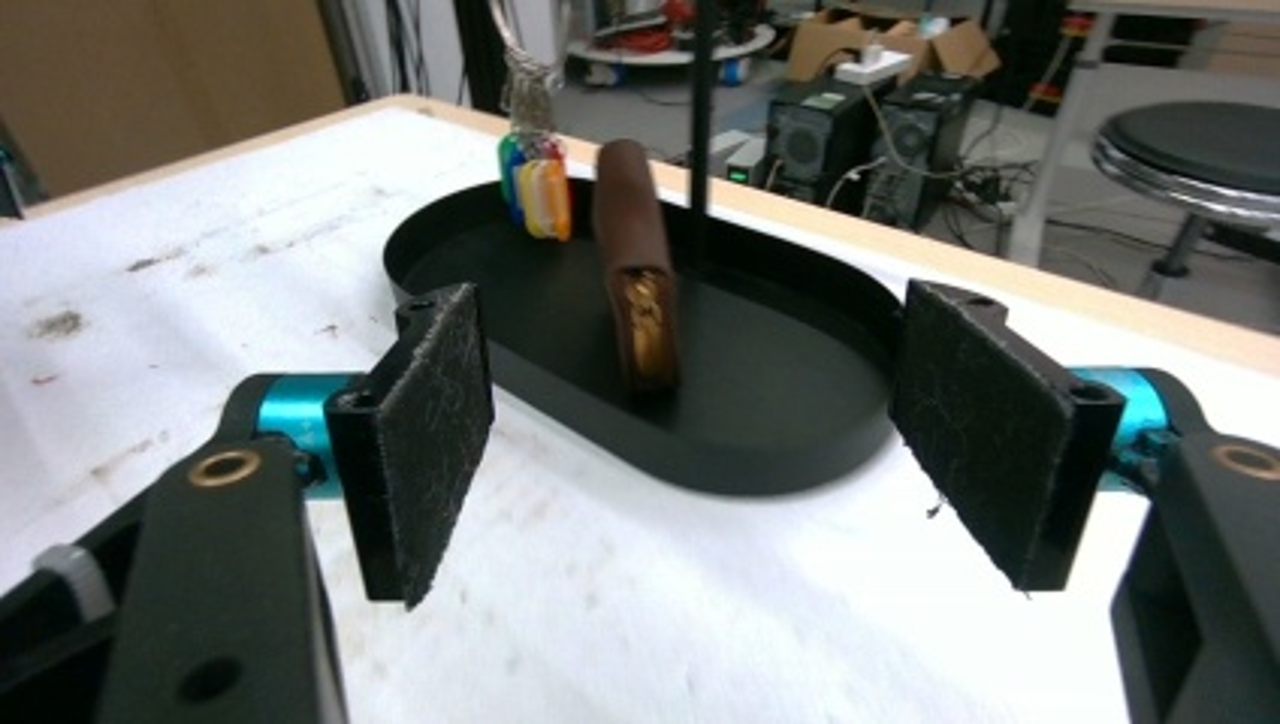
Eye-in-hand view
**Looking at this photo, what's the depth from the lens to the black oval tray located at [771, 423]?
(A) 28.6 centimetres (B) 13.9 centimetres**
A

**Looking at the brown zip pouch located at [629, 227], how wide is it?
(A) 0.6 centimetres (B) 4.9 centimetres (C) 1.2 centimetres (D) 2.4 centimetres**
D

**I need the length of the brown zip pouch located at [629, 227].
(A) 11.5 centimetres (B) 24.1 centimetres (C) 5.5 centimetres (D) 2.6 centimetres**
A

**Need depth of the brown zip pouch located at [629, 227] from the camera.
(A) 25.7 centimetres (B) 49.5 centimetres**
A

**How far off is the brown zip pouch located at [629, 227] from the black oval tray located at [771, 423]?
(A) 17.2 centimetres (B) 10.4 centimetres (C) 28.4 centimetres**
B

